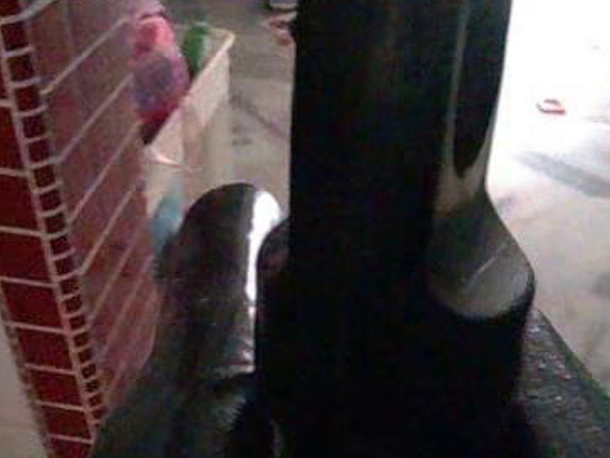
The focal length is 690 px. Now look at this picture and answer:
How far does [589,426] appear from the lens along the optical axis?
6.0cm

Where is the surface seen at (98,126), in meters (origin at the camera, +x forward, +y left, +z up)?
(0.507, 0.154, 0.076)

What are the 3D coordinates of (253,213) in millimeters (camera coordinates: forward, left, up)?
(90, 7, 2)

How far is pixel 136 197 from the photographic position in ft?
2.037

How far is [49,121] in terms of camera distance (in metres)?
0.425

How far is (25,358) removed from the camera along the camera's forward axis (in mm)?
557

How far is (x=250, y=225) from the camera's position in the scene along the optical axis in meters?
0.086

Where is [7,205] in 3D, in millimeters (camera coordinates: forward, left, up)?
(456, 199, 16)

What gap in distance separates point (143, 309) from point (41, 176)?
10.43 inches

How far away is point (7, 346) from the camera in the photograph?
555 millimetres

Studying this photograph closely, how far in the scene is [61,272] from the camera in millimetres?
492

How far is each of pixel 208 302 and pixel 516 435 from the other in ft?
0.110

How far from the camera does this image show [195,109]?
924 millimetres

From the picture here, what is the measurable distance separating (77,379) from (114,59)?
0.267 m

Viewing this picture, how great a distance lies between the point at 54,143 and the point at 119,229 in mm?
158

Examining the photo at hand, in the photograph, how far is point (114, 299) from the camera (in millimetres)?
589
